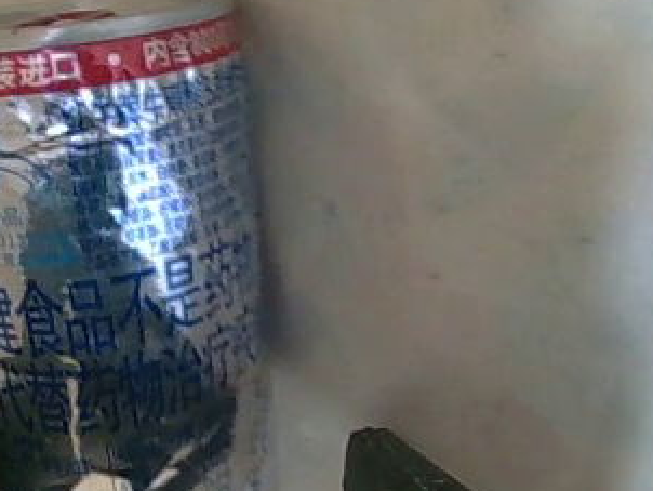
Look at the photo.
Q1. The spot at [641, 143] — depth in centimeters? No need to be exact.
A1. 13 cm

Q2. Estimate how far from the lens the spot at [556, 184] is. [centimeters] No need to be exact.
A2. 14 cm

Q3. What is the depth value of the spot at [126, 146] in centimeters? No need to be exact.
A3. 11 cm

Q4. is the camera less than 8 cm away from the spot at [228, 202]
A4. no

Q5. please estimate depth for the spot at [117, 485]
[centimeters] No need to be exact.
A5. 12 cm

